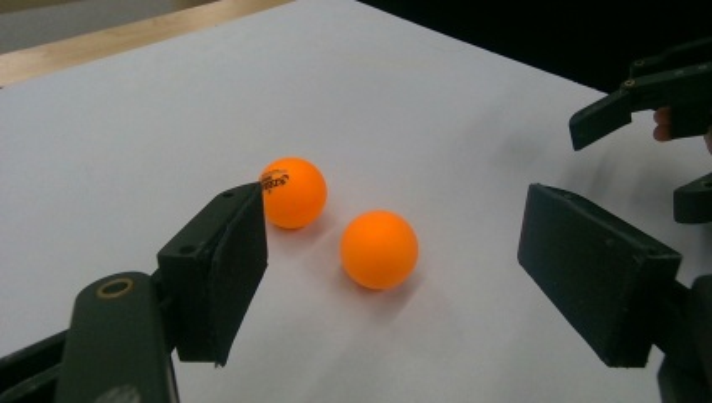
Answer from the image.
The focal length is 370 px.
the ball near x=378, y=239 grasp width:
1.5in
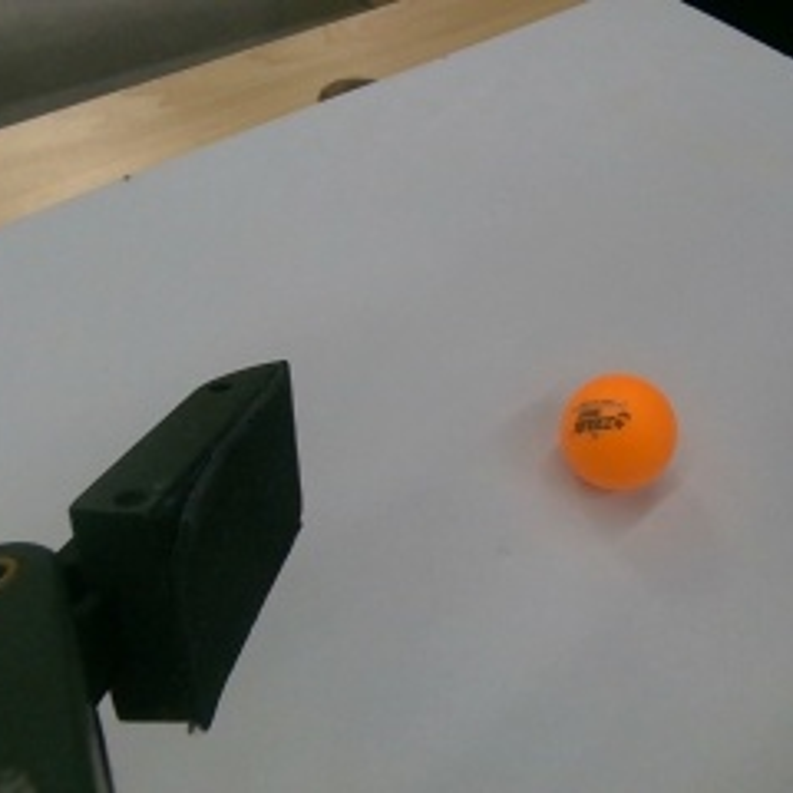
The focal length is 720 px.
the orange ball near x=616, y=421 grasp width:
1.5in
